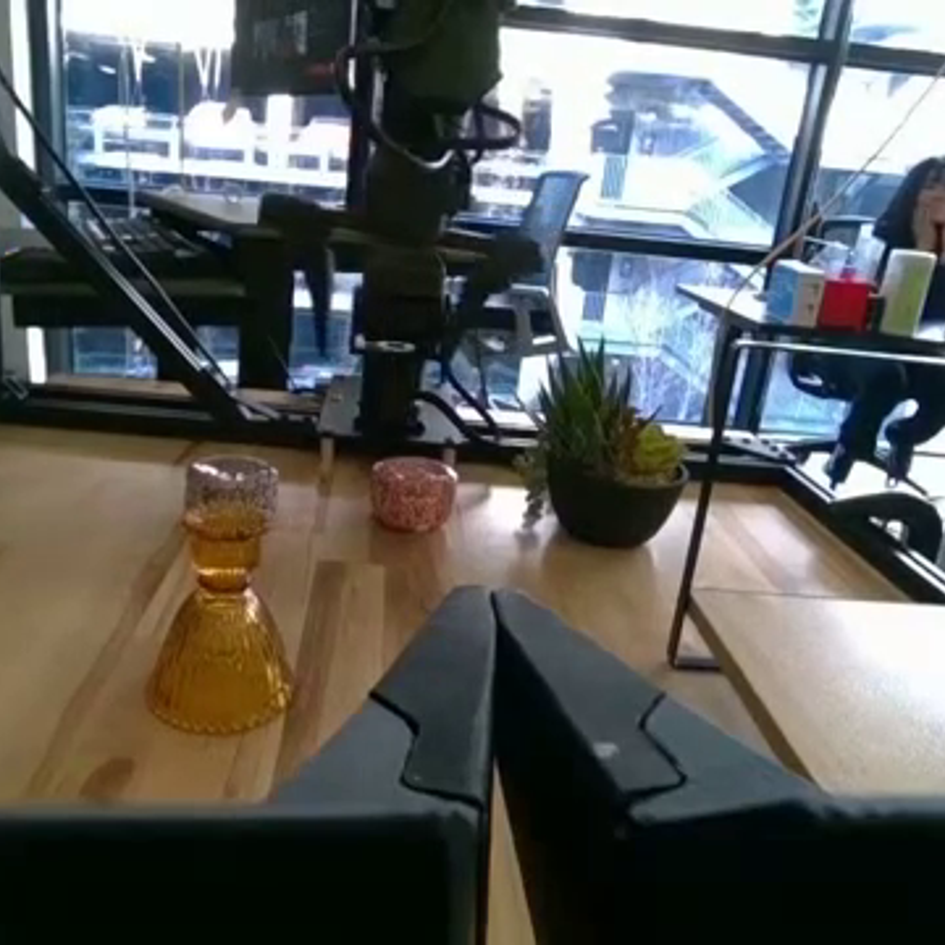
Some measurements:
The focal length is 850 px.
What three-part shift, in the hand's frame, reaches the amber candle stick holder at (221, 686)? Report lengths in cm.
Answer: 9.9 to the left, 16.8 down, 23.0 forward
